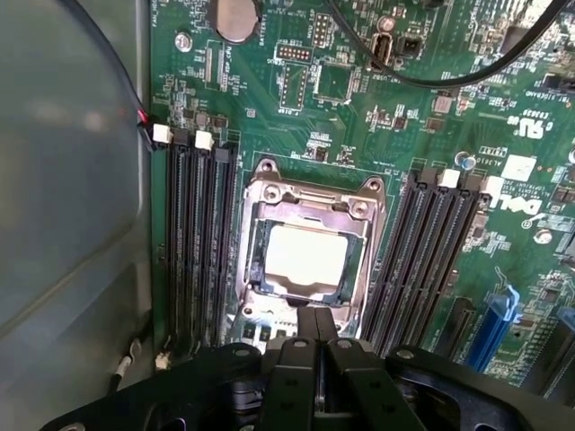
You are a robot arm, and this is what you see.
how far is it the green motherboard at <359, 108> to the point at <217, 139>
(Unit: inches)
3 inches.
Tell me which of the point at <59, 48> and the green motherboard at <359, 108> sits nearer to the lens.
The point at <59, 48>.
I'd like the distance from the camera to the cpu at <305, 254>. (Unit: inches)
8 inches.
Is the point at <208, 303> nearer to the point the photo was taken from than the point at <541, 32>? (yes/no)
No.
